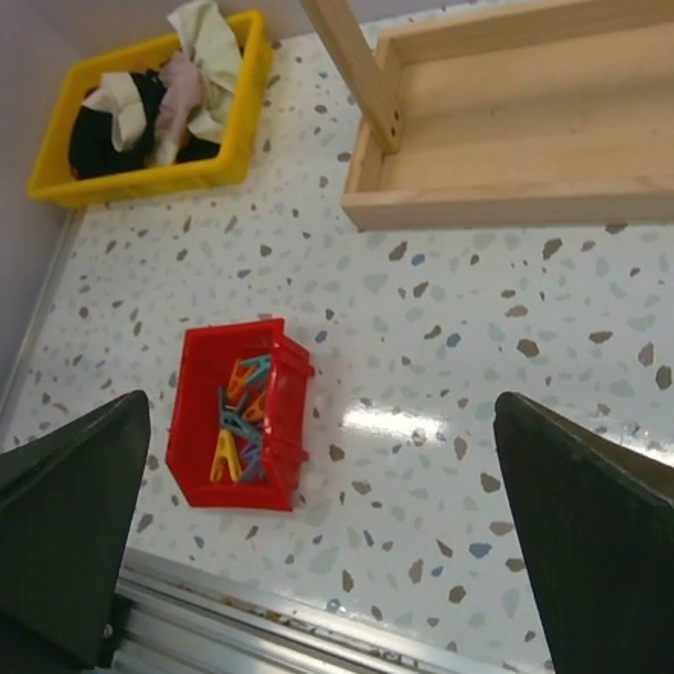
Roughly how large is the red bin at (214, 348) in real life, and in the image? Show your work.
Real size ≈ 18.1 cm
Edges: (233, 506), (246, 323)
Apparent size = sqrt((246 - 233)^2 + (506 - 323)^2) = 183 px
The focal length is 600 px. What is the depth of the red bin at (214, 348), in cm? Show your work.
Distance = focal length * real size / apparent size = 600 * 18.1 / 183 = 59.3 cm
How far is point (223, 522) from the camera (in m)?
0.630
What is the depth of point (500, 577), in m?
0.499
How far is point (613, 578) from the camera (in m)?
0.088
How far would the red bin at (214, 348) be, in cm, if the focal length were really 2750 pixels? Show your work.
Distance = focal length * real size / apparent size = 2750 * 18.1 / 183 = 272.0 cm
